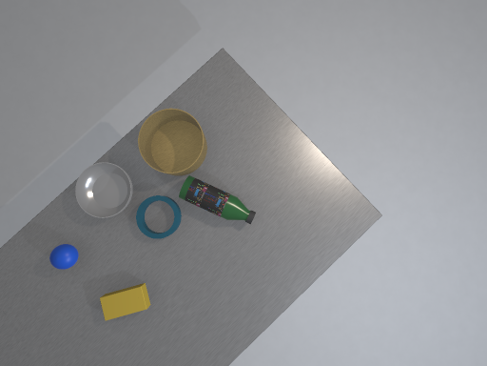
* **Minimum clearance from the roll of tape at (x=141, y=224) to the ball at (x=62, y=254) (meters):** 0.148 metres
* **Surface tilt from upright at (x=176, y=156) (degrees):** 90 deg
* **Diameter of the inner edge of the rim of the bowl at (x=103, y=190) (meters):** 0.122 metres
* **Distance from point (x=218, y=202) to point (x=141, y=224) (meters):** 0.188 metres
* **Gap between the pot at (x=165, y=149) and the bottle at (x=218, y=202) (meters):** 0.007 metres
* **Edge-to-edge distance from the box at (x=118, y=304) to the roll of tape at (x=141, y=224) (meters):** 0.108 metres
